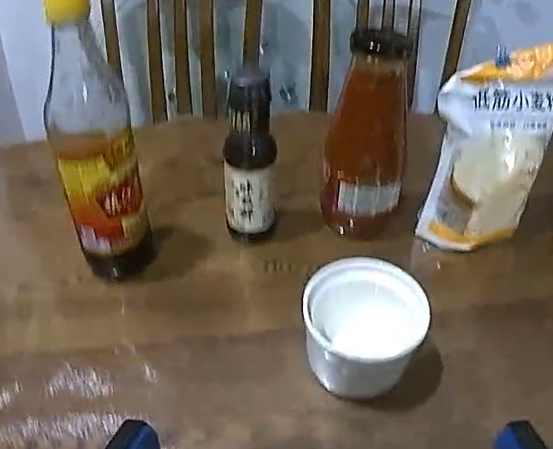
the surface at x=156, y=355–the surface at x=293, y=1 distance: 118.7 centimeters
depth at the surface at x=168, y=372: 35.7 centimeters
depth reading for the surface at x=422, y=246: 46.2 centimeters
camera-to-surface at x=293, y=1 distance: 130.9 centimeters
